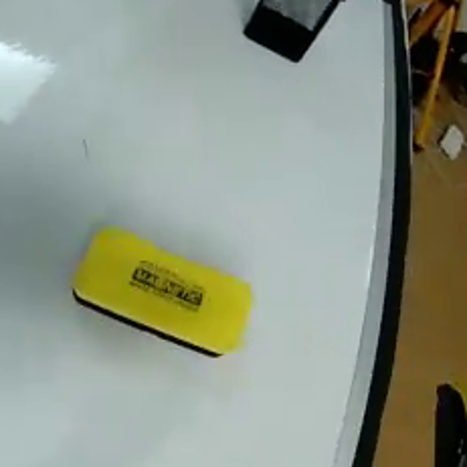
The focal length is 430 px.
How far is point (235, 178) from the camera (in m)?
0.346
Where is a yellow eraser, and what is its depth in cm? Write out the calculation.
Location: (134, 282)
Edges: (82, 258), (244, 327)
Size in the image = √((244 − 82)² + (327 − 258)²) = 176 px
Physical size ≈ 11.1 cm
Depth = focal length × physical size / size in the image = 430 × 11.1 / 176 = 27.1 cm
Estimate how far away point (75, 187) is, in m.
0.303
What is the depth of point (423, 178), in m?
1.620
